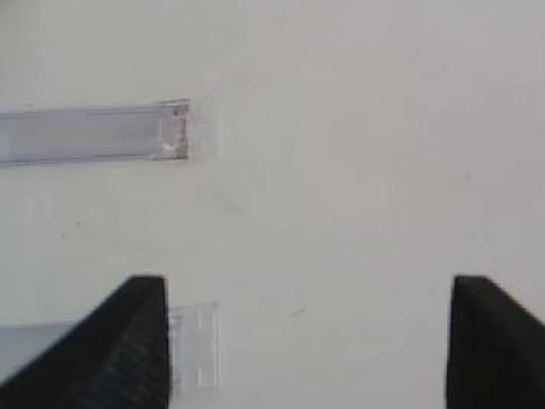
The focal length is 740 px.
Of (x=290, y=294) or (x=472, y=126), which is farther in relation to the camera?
(x=472, y=126)

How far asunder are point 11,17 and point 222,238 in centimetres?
18.2

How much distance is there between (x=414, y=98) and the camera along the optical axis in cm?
38.6

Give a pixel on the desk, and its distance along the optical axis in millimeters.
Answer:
[398, 57], 403 millimeters

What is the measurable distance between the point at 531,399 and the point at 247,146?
28.4cm

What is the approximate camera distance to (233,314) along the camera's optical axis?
310 millimetres

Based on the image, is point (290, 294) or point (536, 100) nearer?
point (290, 294)

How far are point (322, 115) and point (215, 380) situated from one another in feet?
0.48

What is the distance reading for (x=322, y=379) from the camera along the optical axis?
29.5cm

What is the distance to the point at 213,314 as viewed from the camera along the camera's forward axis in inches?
12.19

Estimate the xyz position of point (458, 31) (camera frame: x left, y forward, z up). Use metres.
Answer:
(-0.106, 0.416, 0.098)

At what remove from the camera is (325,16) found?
1.371ft

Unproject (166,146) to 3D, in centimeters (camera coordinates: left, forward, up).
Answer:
(5.1, 35.9, 2.8)

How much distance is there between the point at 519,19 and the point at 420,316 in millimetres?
206

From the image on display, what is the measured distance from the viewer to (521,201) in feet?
1.15

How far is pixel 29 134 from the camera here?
14.27 inches

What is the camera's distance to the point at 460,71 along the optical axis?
399mm

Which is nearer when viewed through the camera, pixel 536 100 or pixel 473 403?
pixel 473 403
